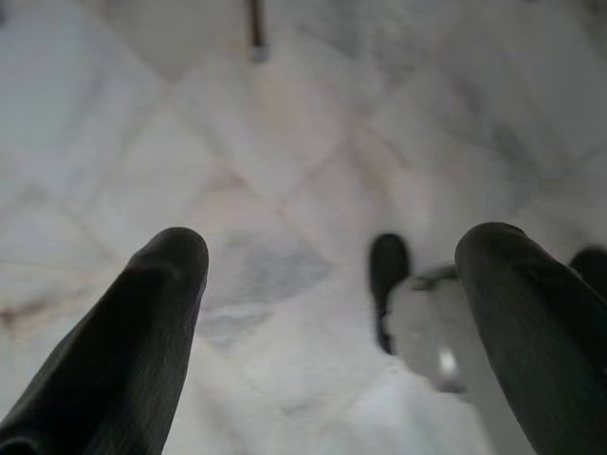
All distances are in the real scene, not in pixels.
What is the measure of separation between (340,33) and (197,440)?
2.301ft

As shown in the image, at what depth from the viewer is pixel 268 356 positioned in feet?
2.044

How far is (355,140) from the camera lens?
609mm

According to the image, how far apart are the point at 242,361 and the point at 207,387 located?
7.4cm

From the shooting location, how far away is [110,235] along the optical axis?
2.091 ft

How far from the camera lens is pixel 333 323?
2.020ft

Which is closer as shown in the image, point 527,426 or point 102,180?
point 527,426

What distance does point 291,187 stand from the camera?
0.616m

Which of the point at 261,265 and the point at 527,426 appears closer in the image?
the point at 527,426

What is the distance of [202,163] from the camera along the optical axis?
2.046 ft

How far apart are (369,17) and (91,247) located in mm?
589

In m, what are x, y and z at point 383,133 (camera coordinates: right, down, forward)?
(0.122, -0.149, 0.606)

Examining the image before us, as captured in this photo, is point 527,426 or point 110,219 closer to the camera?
point 527,426

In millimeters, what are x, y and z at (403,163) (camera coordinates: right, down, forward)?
(154, -101, 605)

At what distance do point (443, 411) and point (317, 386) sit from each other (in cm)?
20.4

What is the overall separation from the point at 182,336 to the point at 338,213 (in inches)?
21.35

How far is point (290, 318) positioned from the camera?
0.620m

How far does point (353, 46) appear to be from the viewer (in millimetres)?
606

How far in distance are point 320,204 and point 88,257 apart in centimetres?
39.7

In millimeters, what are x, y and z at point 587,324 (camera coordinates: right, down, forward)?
(46, 16, 63)

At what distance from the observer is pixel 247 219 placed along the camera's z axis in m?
0.621
